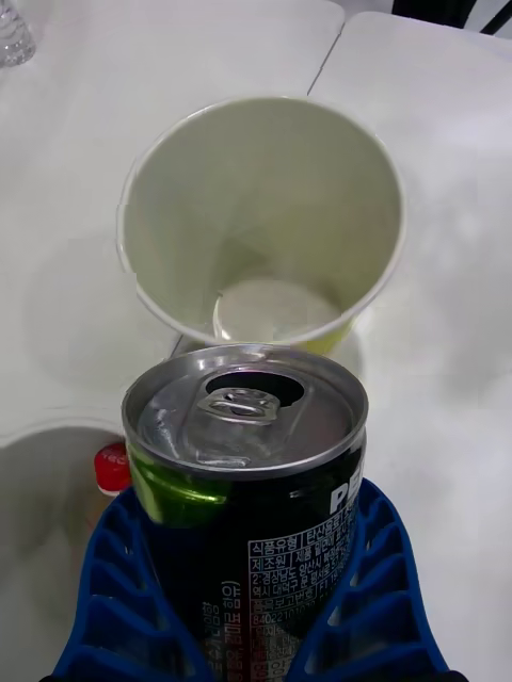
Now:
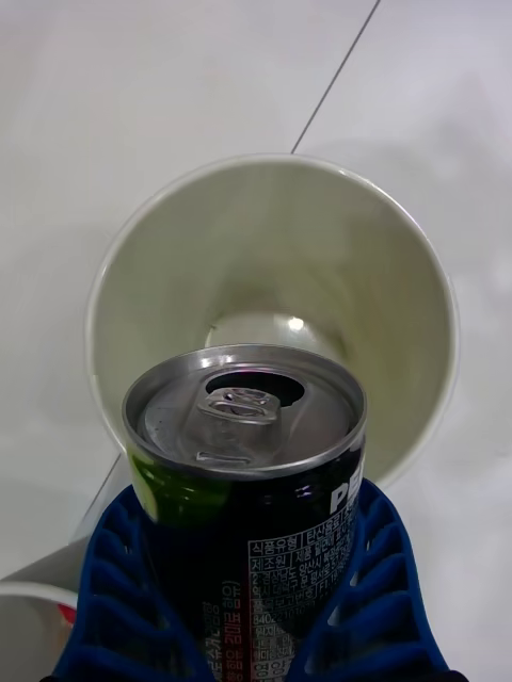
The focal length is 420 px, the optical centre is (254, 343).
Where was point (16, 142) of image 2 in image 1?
[44, 167]
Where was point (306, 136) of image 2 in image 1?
hidden
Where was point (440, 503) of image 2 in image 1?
[439, 420]
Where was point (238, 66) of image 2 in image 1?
[222, 91]
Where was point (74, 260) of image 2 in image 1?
[95, 252]
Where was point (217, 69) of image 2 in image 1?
[205, 95]
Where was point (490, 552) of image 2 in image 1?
[494, 461]
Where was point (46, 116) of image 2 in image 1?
[68, 145]
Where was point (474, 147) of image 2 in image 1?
[424, 126]
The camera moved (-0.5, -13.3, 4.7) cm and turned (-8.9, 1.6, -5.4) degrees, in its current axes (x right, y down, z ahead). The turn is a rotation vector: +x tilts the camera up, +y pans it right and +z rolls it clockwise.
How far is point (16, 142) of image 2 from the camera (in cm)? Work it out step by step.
Match in image 1: (44, 167)
Lens distortion: small
Corrected for the turn = (44, 167) rotated by (8.9, -1.6, 5.4) degrees = (32, 58)
Parallax in y = 58 - 142 = -84 px
Pixels from centre = 58 - 343 = -285 px
Depth = (focal length × move down - pixels from centre × move ahead) / parallax = (420 × (-13.3) - (-285) × 4.7) / (-84) = (-5586 - (-1339.5)) / (-84) = -4246.5 / (-84) = 50.6 cm
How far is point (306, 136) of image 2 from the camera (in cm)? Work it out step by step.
Match in image 1: hidden, so can't triangulate
Depth by eye ≈ 48.7 cm
